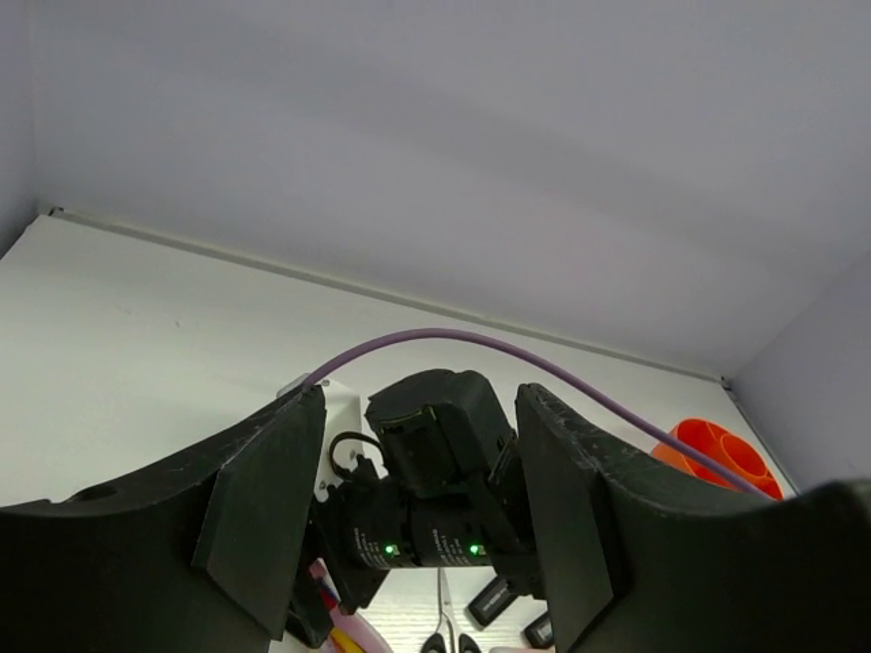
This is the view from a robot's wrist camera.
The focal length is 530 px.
[request] L/R offset to the scissors from the tips? Give it in centimeters.
[reply] 1.5 centimeters right
